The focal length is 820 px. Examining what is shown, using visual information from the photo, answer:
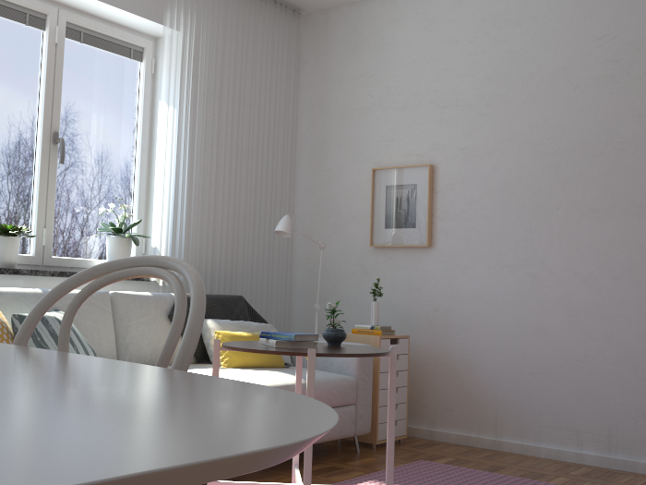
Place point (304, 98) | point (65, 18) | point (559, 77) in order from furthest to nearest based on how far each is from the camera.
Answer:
point (304, 98), point (559, 77), point (65, 18)

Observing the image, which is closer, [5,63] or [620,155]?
[5,63]

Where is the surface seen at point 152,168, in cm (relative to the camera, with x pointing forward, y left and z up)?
(504, 106, 46)

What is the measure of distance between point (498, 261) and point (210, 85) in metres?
2.08

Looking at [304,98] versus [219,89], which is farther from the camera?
[304,98]

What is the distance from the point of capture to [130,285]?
4645mm

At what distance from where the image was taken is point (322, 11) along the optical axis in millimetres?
5886

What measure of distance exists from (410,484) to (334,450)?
2.88 feet

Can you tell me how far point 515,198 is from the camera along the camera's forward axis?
495 cm

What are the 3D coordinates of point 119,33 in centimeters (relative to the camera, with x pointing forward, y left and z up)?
(486, 123, 126)

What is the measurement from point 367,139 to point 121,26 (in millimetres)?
1787

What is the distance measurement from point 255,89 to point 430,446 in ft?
8.30

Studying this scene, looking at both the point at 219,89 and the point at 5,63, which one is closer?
the point at 5,63

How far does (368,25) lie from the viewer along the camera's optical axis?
5645mm

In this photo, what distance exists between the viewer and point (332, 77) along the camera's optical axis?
228 inches

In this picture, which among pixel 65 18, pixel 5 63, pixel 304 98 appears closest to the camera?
pixel 5 63

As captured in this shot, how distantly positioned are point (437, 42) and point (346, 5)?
2.70ft

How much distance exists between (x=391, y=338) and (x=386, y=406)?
18.1 inches

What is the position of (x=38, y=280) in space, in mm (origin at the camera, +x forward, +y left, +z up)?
(4135, 1465, -195)

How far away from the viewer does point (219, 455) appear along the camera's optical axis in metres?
0.47

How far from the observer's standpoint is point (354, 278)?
18.2 ft

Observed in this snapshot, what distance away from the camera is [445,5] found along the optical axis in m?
5.31

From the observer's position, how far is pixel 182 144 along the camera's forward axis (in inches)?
192
